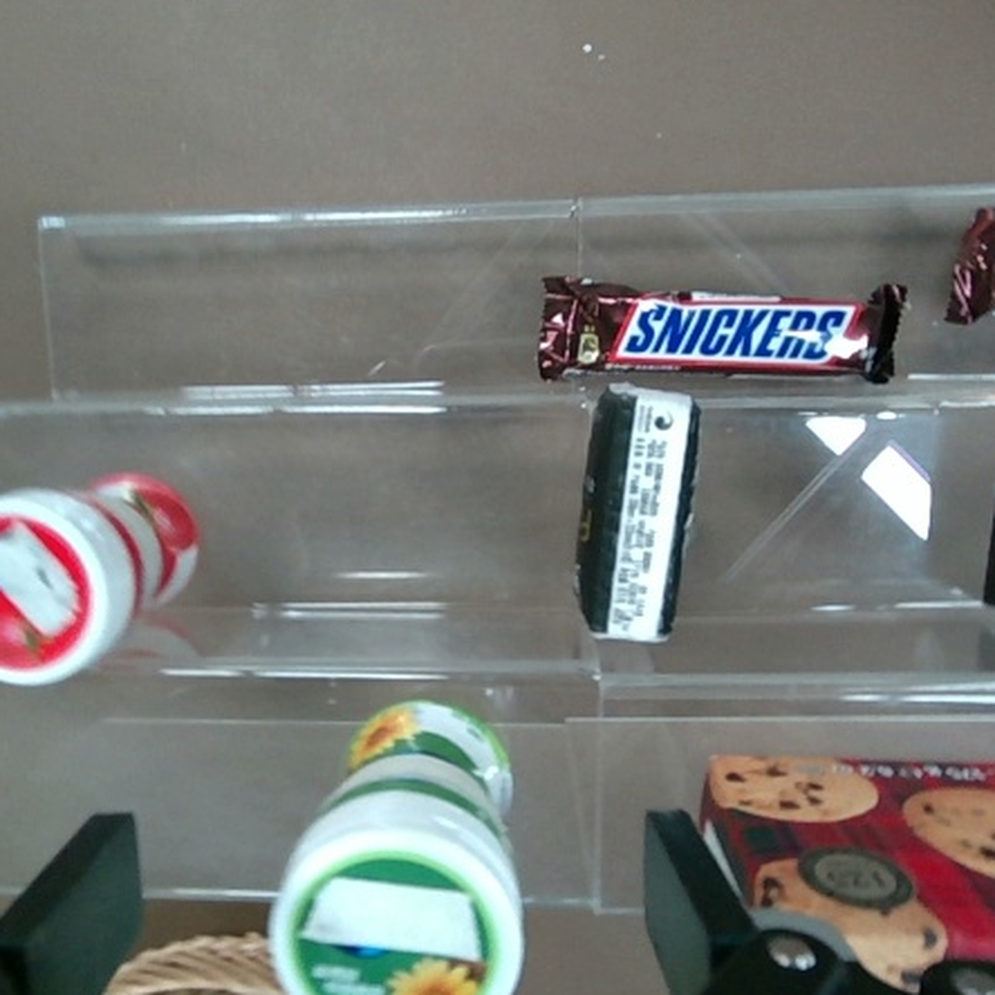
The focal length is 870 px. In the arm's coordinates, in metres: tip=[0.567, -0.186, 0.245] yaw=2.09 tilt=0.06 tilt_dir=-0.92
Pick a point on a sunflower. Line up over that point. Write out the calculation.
Sunflower: at (435, 991)
Where the gripper would land: (461, 563)
Error right in the picture ≈ 0.004 m
Error up in the picture ≈ -0.052 m
Picture right, in the arm's axes = (cos(yaw), sin(yaw)) = (cos(2.09), sin(2.09)) = (-0.496, 0.868)
Picture up, in the arm's axes = (-sin(yaw), cos(yaw)) = (-0.868, -0.496)
Move = error right · picture right + error up · picture up = 0.004 · (-0.496, 0.868) + (-0.052) · (-0.868, -0.496) = (0.043, 0.029) m
Target = tip + move = (0.567, -0.186) + (0.043, 0.029) = (0.610, -0.157) m
Length of the move = √(0.043² + 0.029²) = 0.052 m
Already lined up (within 0.02 m)? 0.052 ≥ 0.02, so no
